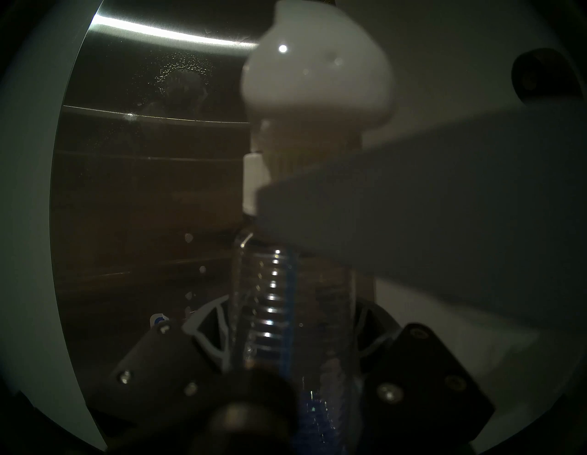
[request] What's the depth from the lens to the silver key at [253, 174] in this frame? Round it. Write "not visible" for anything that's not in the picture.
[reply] not visible
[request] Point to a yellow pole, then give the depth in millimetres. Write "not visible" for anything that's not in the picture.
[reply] not visible
